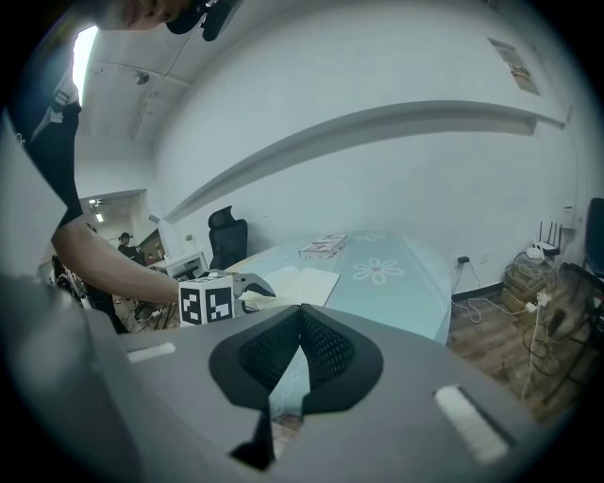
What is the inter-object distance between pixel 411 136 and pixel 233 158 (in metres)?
1.367

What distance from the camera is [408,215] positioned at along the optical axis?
83.9cm

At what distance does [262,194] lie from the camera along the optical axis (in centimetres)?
122.1

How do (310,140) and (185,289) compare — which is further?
(310,140)

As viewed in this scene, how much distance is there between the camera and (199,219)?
1681 mm

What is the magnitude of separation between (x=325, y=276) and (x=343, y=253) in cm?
21.6

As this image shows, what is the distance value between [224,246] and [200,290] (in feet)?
3.531

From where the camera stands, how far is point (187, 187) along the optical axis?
1.410 metres

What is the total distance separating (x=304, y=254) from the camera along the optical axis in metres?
0.684

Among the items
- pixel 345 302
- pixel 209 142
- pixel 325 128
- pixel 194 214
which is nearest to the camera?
pixel 345 302

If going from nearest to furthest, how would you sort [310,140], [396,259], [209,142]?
1. [396,259]
2. [310,140]
3. [209,142]

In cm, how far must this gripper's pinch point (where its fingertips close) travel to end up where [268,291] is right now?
24.4

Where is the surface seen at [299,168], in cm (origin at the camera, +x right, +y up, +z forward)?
(-2.2, 53.9, 104.2)

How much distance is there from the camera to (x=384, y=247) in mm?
549

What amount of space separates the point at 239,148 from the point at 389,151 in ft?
3.731

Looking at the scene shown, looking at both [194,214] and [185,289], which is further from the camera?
[194,214]

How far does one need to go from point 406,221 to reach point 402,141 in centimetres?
54.1

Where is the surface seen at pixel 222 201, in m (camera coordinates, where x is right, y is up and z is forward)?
(-0.888, 0.404, 1.434)

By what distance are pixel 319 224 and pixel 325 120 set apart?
2.373 feet

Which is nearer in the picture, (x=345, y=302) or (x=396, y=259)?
(x=345, y=302)

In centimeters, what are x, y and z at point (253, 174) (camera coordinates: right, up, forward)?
(-44.8, 58.4, 120.4)

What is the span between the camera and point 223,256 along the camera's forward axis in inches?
41.71

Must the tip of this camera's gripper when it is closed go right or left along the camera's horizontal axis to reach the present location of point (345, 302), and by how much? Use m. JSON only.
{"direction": "right", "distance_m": 0.107}

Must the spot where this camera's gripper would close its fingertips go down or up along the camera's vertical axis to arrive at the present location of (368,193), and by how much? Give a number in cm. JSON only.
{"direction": "up", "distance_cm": 35.6}

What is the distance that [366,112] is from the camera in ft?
2.180

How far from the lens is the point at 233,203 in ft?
4.518

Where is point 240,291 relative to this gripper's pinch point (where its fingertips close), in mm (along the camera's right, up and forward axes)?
(-118, -56, 156)
